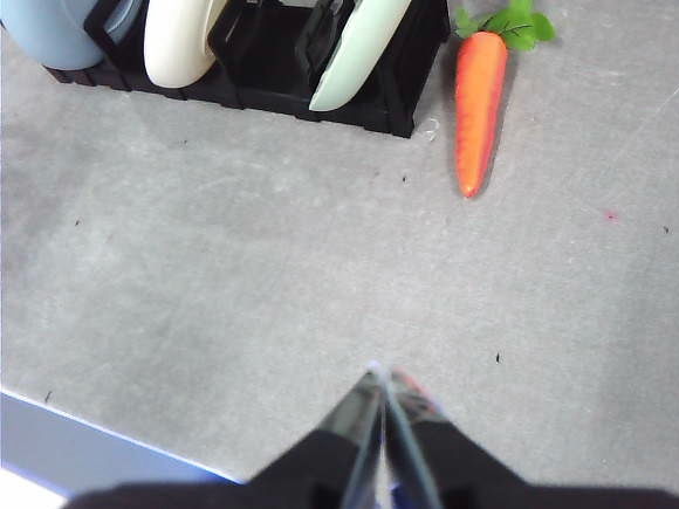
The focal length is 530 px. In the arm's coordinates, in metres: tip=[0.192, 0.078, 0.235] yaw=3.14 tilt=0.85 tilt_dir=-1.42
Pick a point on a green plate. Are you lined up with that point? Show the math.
Green plate: at (356, 53)
Going straight down, the gripper lands at: (441, 478)
Error right in the picture ≈ -0.036 m
Error up in the picture ≈ 0.250 m
Picture right, in the arm's axes = (cos(yaw), sin(yaw)) = (cos(3.14), sin(3.14)) = (-1.000, 0.002)
Picture up, in the arm's axes = (-sin(yaw), cos(yaw)) = (-0.002, -1.000)
Move = error right * picture right + error up * picture up = -0.036 * (-1.000, 0.002) + 0.250 * (-0.002, -1.000) = (0.035, -0.250) m
Target = tip + move = (0.192, 0.078) + (0.035, -0.250) = (0.227, -0.172) m
Distance to move = sqrt(0.035^2 + (-0.250)^2) = 0.252 m
Lined up (within 0.02 m)? 0.252 >= 0.02, so no
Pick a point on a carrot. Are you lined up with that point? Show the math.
Carrot: at (478, 112)
Going straight down, the gripper lands at: (441, 478)
Error right in the picture ≈ 0.043 m
Error up in the picture ≈ 0.261 m
Picture right, in the arm's axes = (cos(yaw), sin(yaw)) = (cos(3.14), sin(3.14)) = (-1.000, 0.002)
Picture up, in the arm's axes = (-sin(yaw), cos(yaw)) = (-0.002, -1.000)
Move = error right * picture right + error up * picture up = 0.043 * (-1.000, 0.002) + 0.261 * (-0.002, -1.000) = (-0.044, -0.261) m
Target = tip + move = (0.192, 0.078) + (-0.044, -0.261) = (0.148, -0.183) m
Distance to move = sqrt((-0.044)^2 + (-0.261)^2) = 0.265 m
Lined up (within 0.02 m)? 0.265 >= 0.02, so no
